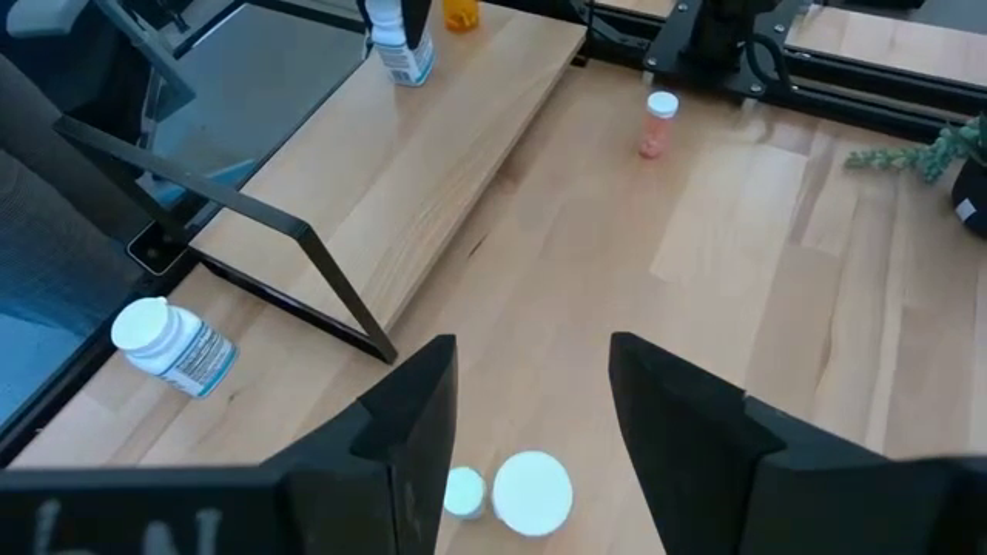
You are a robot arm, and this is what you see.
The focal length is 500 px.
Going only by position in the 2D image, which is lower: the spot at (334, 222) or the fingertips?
the fingertips

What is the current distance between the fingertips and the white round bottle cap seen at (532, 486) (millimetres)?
203

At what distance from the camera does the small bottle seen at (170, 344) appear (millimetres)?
347

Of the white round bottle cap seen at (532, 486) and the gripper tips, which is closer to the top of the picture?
the gripper tips

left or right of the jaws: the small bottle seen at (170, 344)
left

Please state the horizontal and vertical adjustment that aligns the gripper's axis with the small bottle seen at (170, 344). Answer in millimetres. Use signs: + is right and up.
-237, -113

